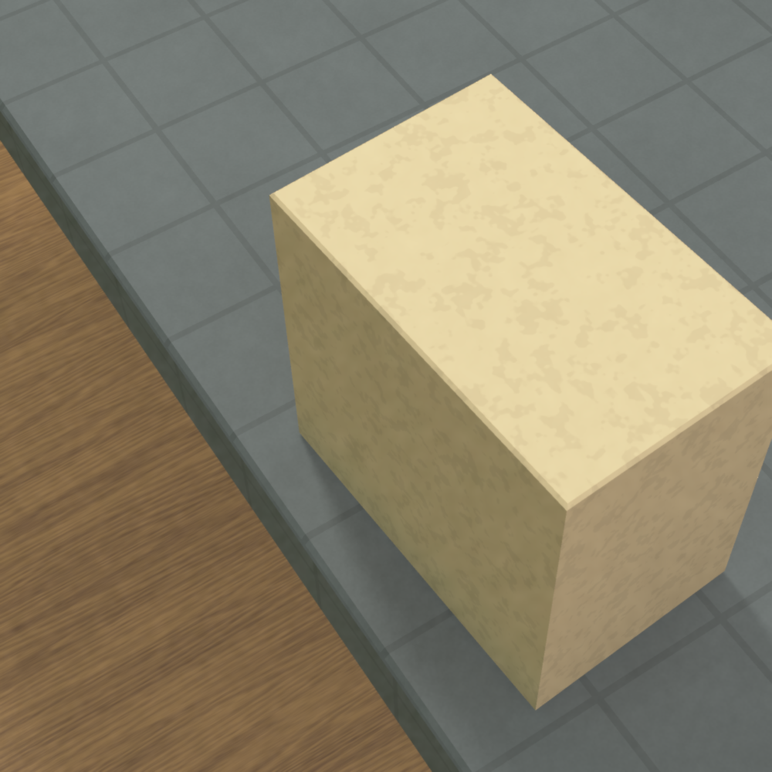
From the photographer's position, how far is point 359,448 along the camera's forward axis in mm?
361

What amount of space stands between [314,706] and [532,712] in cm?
90.7

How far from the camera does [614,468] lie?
10.93 inches

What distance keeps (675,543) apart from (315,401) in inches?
3.85

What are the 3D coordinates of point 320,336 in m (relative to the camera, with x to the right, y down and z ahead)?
(-0.015, -0.011, 0.341)

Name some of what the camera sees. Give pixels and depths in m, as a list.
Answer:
- box (522, 380): 0.290 m

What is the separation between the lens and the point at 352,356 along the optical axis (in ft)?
1.081

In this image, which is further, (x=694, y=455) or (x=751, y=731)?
(x=751, y=731)

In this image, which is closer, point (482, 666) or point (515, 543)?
point (515, 543)

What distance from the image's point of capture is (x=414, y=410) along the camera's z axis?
0.314 meters

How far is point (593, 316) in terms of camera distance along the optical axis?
0.979 feet

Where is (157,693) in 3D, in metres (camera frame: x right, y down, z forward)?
(-0.194, 0.260, 1.242)

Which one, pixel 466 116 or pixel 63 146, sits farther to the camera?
pixel 63 146

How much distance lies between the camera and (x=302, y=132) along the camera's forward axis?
464mm

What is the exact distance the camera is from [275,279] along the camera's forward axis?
1.410ft

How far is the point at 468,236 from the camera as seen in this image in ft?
1.022

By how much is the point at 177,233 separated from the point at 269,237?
1.10 inches
